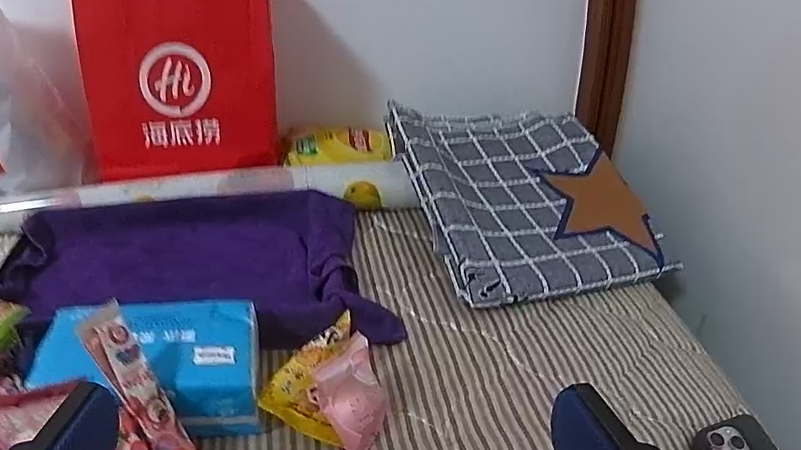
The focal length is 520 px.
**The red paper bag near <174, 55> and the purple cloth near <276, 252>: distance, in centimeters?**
25.0 centimeters

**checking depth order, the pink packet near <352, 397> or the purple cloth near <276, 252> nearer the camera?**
The pink packet

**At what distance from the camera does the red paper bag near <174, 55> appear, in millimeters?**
534 millimeters

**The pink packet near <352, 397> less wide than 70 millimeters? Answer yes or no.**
Yes

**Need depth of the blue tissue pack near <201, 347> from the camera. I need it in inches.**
12.8 inches

